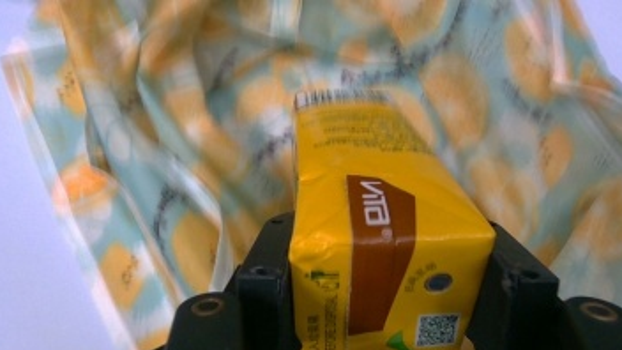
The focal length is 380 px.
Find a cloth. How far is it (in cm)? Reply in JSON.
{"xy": [154, 83], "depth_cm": 15.9}
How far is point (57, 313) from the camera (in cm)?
17.5
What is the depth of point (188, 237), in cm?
13.5
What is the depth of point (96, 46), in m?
0.16
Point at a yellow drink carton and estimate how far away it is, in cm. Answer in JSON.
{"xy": [394, 235], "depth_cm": 7.8}
